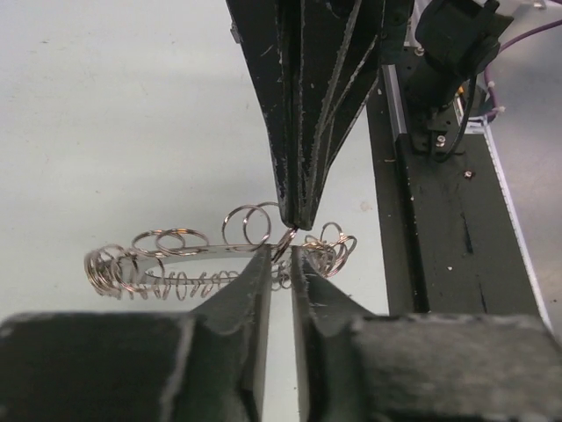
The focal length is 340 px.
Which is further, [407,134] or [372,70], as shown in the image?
[407,134]

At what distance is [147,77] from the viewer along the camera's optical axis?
47.0cm

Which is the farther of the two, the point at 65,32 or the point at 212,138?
the point at 65,32

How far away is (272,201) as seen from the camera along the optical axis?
397 mm

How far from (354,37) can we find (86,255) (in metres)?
0.336

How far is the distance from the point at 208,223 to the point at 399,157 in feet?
0.849

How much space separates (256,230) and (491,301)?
0.853 feet

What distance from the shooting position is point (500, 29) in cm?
35.0

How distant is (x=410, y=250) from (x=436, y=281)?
0.146 ft

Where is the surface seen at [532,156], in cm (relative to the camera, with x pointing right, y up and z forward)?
(33.4, 7.7, 45.6)

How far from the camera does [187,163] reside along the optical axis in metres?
0.412

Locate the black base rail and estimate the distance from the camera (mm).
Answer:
[439,221], 399 mm

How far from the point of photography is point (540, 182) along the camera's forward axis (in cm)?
43.7

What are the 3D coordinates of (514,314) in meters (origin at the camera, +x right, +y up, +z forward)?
(0.239, -0.104, 0.353)

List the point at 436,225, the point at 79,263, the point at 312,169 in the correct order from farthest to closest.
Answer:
the point at 436,225, the point at 79,263, the point at 312,169

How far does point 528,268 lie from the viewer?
14.98 inches

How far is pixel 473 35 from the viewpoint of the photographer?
34.6 cm

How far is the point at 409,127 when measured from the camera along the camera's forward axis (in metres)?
0.451
